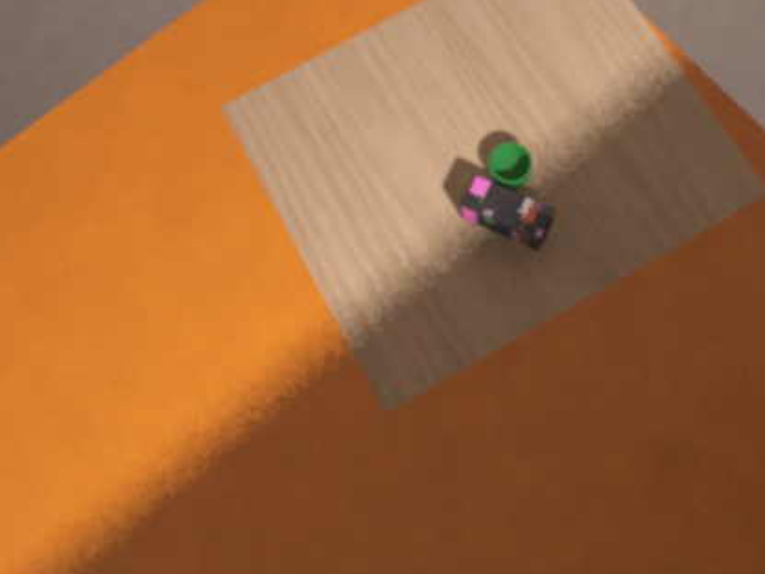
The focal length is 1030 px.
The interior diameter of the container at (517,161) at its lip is 4 centimetres.
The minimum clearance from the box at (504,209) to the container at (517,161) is 1 centimetre.
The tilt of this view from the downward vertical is 17 deg.
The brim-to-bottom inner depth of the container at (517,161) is 2 centimetres.
